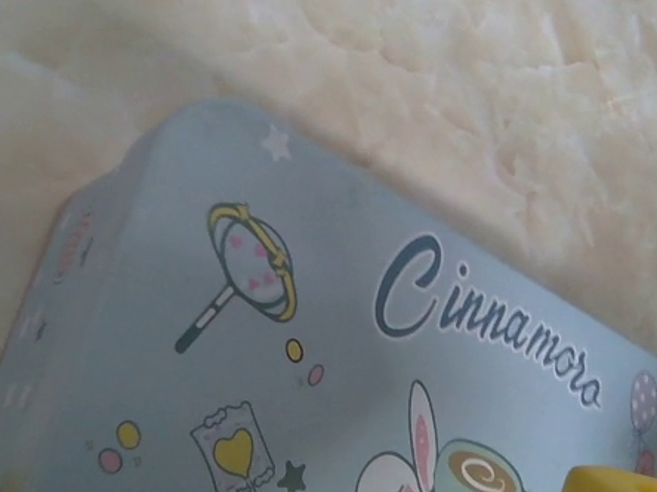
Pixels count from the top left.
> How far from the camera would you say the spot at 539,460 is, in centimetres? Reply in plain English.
In this image, the depth of the spot at 539,460 is roughly 13.8 centimeters.
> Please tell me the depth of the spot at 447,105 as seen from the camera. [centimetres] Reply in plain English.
The camera sees the spot at 447,105 at a depth of 24.6 centimeters.
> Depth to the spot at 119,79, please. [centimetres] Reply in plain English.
The estimated depth of the spot at 119,79 from the camera is 16.0 centimeters.
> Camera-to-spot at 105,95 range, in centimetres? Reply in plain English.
Seen from the camera, the spot at 105,95 lies at a depth of 15.7 centimeters.
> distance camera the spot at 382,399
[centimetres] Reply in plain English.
The spot at 382,399 has a depth from the camera of 11.0 centimeters.
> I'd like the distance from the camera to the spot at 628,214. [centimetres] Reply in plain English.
The z-distance from the camera to the spot at 628,214 is 33.1 centimeters.
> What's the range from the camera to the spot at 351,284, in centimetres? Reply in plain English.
From the viewpoint of this photo, the spot at 351,284 is 10.7 centimeters away.
